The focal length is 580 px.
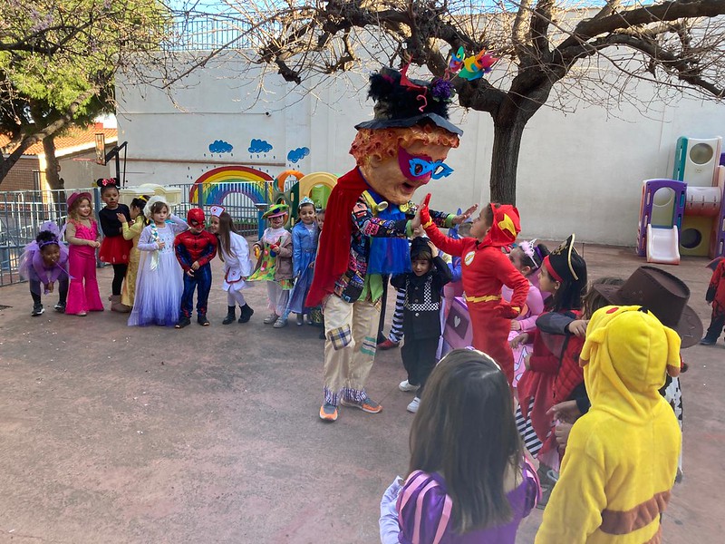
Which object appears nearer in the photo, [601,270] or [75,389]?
[75,389]

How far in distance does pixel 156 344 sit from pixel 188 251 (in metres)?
1.10

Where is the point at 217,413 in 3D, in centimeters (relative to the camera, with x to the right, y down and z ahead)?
(-106, 104, 424)

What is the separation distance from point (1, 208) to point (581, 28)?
28.5 ft

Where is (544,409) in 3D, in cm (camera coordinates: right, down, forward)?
(97, 73, 308)

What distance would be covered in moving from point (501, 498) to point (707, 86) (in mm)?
5610

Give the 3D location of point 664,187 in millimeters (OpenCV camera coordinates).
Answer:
(6423, -1801, 12242)

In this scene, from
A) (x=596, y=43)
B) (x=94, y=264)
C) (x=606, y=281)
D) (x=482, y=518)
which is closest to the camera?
(x=482, y=518)

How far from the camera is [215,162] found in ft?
55.1

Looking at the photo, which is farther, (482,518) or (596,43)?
(596,43)

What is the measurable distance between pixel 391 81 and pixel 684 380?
12.3ft

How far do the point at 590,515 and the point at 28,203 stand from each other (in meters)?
9.64

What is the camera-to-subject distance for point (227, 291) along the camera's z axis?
6.57 metres

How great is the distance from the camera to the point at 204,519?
2980 mm

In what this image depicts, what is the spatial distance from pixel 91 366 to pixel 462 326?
10.9 feet

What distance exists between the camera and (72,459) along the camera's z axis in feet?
11.7

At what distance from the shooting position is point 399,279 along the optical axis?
14.5ft

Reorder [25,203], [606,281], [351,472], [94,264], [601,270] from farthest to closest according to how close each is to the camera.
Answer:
[601,270] → [25,203] → [94,264] → [351,472] → [606,281]

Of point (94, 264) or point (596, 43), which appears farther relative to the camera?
point (94, 264)

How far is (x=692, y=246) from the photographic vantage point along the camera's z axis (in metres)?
12.7

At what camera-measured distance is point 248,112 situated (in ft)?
53.6

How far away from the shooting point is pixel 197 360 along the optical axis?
537 cm

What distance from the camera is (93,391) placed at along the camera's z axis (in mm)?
4621
